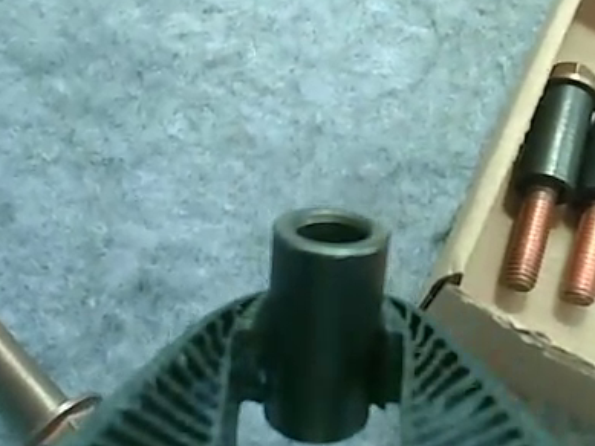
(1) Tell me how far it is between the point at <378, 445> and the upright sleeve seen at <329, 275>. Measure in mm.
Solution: 89
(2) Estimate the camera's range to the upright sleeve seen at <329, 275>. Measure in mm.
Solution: 106
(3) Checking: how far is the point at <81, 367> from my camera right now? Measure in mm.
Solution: 186
